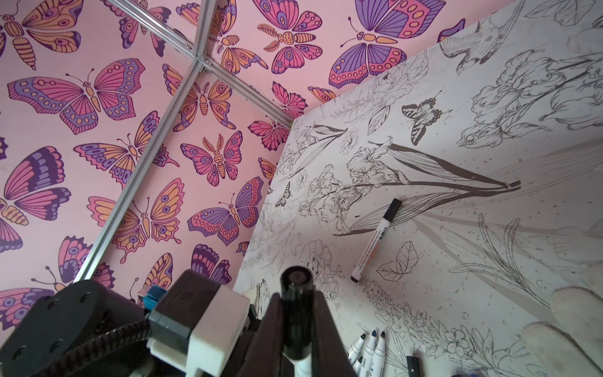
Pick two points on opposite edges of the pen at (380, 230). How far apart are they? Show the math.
Actual size ≈ 13.6 cm
Edge pixels: (353, 281), (398, 199)
Apparent size = √((398 - 353)² + (281 - 199)²) = 94 px
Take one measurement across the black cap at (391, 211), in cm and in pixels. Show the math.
Actual size ≈ 3.3 cm
Edge pixels: (387, 219), (398, 200)
Apparent size = √((398 - 387)² + (219 - 200)²) = 22 px
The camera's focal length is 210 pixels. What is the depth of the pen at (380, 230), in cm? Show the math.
Distance = focal length · actual size / apparent size = 210 · 13.6 / 94 = 30.4 cm
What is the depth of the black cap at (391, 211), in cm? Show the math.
Distance = focal length · actual size / apparent size = 210 · 3.3 / 22 = 31.5 cm
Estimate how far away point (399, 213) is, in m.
0.325
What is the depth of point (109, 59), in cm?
60.6
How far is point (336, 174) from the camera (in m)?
0.489
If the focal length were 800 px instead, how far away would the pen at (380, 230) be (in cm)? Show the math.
Distance = focal length · actual size / apparent size = 800 · 13.6 / 94 = 115.7 cm
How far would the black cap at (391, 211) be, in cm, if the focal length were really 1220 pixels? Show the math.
Distance = focal length · actual size / apparent size = 1220 · 3.3 / 22 = 183.0 cm
